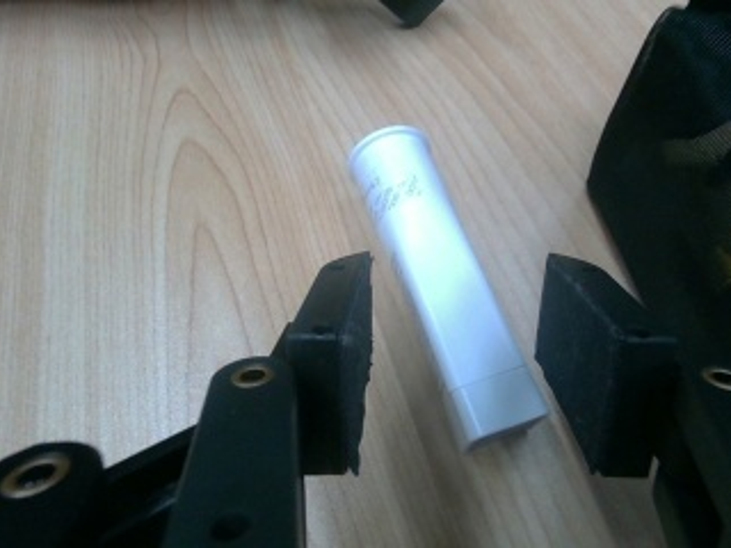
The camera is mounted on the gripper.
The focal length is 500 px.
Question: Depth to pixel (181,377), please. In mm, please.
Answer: It's about 136 mm away.

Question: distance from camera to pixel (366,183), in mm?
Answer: It's about 143 mm away.

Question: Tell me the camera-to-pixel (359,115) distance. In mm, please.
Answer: Maybe 185 mm.

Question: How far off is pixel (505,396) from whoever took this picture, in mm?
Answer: It's roughly 108 mm from the lens.

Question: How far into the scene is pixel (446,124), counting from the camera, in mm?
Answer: It's roughly 181 mm from the lens.

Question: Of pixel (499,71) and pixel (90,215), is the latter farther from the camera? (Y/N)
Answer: N.

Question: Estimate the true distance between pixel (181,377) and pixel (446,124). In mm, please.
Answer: roughly 123 mm

